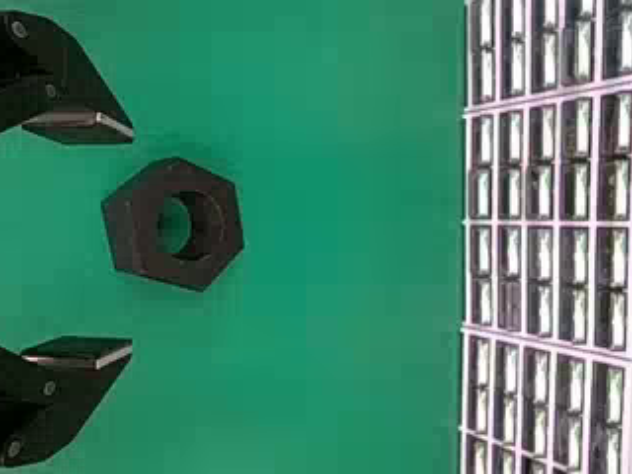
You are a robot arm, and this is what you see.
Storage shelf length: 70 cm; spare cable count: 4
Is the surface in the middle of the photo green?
Yes, the surface is green.

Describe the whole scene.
A black hexagonal nut with a round hole lies on a green surface, near two dark gripper jaws on the left. Along the right side is a pale grid with rows of dark, shiny rectangular cells.

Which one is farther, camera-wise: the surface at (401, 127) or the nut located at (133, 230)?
The surface at (401, 127)

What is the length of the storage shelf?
70 cm

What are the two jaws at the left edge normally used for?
Gripping and picking up objects

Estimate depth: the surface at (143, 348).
About 0.335 m

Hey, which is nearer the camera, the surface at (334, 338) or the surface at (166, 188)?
The surface at (166, 188)

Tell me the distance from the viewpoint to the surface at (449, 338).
About 0.646 m

